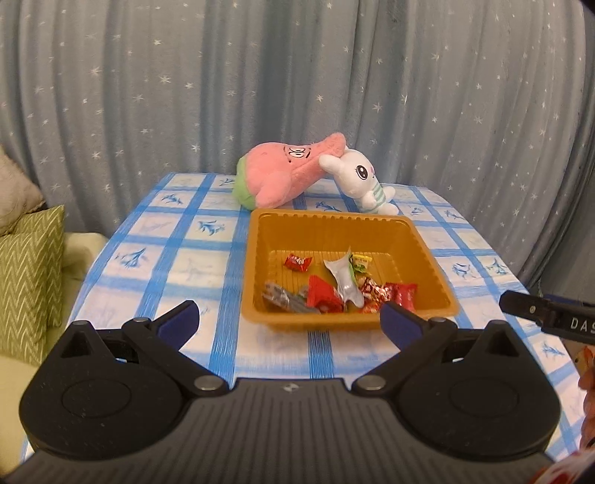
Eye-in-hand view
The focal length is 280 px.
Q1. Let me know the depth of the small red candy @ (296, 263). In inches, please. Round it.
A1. 16 in

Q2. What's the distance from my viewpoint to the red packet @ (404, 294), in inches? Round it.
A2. 14 in

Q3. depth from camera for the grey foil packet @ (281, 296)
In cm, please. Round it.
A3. 33 cm

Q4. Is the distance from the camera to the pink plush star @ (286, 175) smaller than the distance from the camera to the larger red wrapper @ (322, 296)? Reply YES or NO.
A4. NO

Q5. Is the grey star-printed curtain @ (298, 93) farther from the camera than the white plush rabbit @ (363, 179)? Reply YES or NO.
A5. YES

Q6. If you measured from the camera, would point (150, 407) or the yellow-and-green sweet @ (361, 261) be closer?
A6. point (150, 407)

